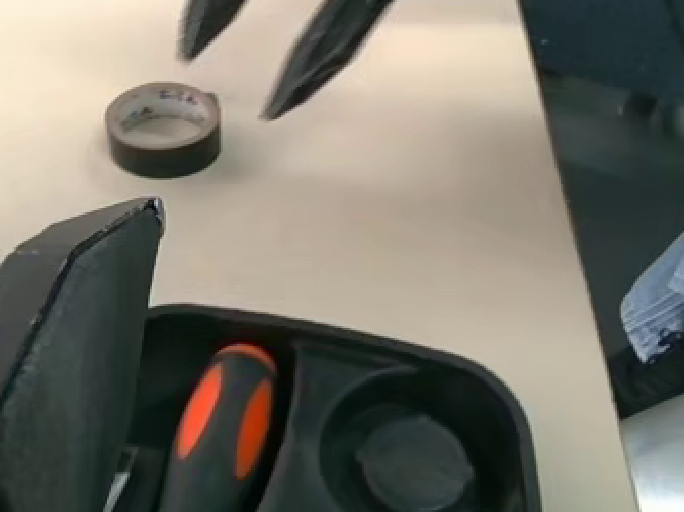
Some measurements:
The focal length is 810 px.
- the small dark tape roll at (160, 128) breadth: 4.8 cm
- the small dark tape roll at (160, 128) observed depth: 36.3 cm
